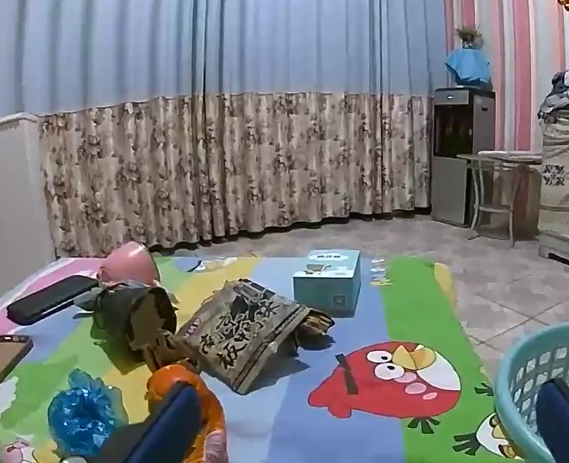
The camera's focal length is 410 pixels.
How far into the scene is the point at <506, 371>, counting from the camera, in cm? 28.0 centimetres
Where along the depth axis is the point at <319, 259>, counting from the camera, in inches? 20.7 inches
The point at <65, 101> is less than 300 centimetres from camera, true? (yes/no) yes
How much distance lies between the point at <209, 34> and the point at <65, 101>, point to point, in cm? 97.6 centimetres
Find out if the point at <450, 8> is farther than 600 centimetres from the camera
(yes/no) no
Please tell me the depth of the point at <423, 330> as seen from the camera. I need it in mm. 405 millimetres
